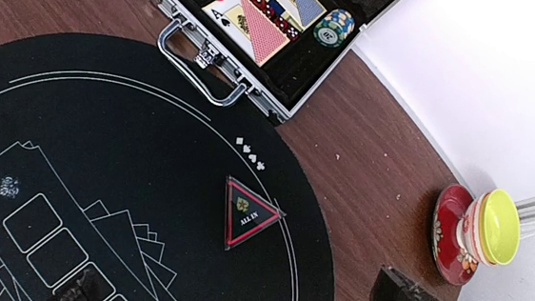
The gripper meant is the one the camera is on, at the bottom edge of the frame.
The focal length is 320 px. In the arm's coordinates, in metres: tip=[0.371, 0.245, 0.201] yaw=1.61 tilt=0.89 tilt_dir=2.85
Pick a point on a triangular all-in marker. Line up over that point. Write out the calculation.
Triangular all-in marker: pixel (250, 214)
Spot straight below the gripper: (158, 269)
Offset right in the image ≈ 0.086 m
Offset up in the image ≈ 0.053 m
Image right, in the arm's axes = (cos(yaw), sin(yaw)) = (cos(1.61), sin(1.61)) = (-0.039, 0.999)
Image up, in the arm's axes = (-sin(yaw), cos(yaw)) = (-0.999, -0.039)
Move = offset right × image right + offset up × image up = 0.086 × (-0.039, 0.999) + 0.053 × (-0.999, -0.039) = (-0.056, 0.084) m
New position = tip + move = (0.371, 0.245) + (-0.056, 0.084) = (0.315, 0.329) m
Length of the move = √((-0.056)² + 0.084²) = 0.101 m
Lined up already (within 0.02 m)? 0.101 ≥ 0.02, so no
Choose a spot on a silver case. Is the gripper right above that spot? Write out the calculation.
Silver case: pixel (185, 22)
Spot straight below the gripper: (158, 269)
Offset right in the image ≈ 0.005 m
Offset up in the image ≈ 0.234 m
Image right, in the arm's axes = (cos(yaw), sin(yaw)) = (cos(1.61), sin(1.61)) = (-0.039, 0.999)
Image up, in the arm's axes = (-sin(yaw), cos(yaw)) = (-0.999, -0.039)
Move = offset right × image right + offset up × image up = 0.005 × (-0.039, 0.999) + 0.234 × (-0.999, -0.039) = (-0.234, -0.004) m
New position = tip + move = (0.371, 0.245) + (-0.234, -0.004) = (0.137, 0.241) m
Length of the move = √((-0.234)² + (-0.004)²) = 0.234 m
Lined up (within 0.02 m)? 0.234 ≥ 0.02, so no
